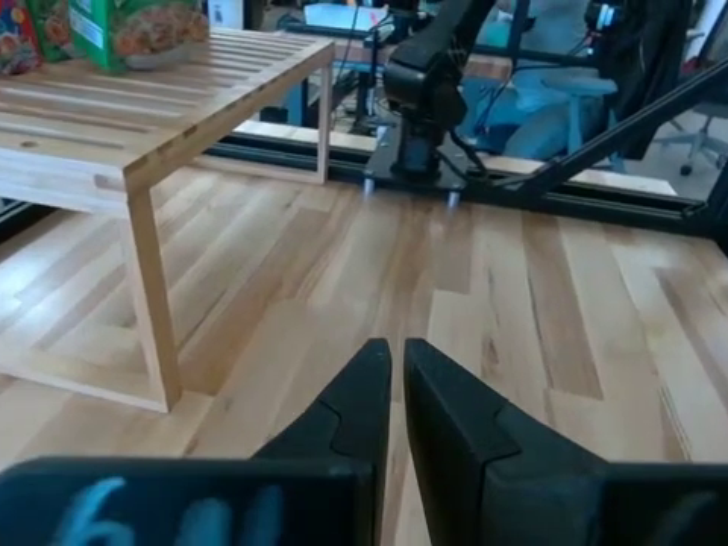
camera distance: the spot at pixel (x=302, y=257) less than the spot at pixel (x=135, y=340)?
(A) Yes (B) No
(B)
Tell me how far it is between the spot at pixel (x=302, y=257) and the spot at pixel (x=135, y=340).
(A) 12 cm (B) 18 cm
(B)
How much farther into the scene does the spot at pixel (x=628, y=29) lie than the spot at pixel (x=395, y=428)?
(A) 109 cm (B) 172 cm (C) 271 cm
(A)
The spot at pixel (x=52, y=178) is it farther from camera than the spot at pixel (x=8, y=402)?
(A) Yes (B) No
(B)
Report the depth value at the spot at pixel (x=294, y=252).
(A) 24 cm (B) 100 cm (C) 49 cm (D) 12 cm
(C)
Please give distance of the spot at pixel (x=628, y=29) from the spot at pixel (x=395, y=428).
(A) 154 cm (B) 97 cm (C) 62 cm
(A)
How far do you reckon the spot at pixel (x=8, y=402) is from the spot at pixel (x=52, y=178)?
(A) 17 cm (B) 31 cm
(A)
